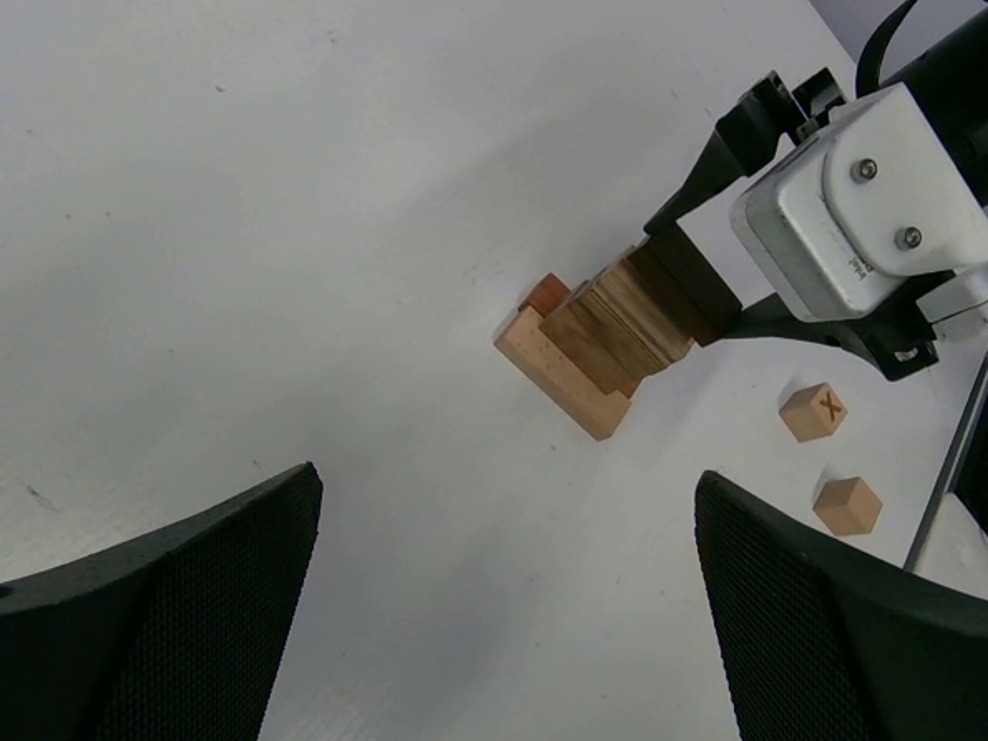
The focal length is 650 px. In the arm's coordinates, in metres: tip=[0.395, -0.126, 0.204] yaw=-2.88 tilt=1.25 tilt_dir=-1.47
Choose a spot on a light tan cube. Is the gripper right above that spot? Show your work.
Light tan cube: pixel (847, 505)
Going straight down, the gripper lands at: (339, 555)
Error right in the picture ≈ 0.344 m
Error up in the picture ≈ 0.052 m
Picture right, in the arm's axes = (cos(yaw), sin(yaw)) = (cos(-2.88), sin(-2.88)) = (-0.966, -0.259)
Picture up, in the arm's axes = (-sin(yaw), cos(yaw)) = (0.259, -0.966)
Move = error right × picture right + error up × picture up = 0.344 × (-0.966, -0.259) + 0.052 × (0.259, -0.966) = (-0.319, -0.139) m
Goal = tip + move = (0.395, -0.126) + (-0.319, -0.139) = (0.076, -0.265) m
Distance to move = √((-0.319)² + (-0.139)²) = 0.348 m
Lined up (within 0.02 m)? 0.348 ≥ 0.02, so no
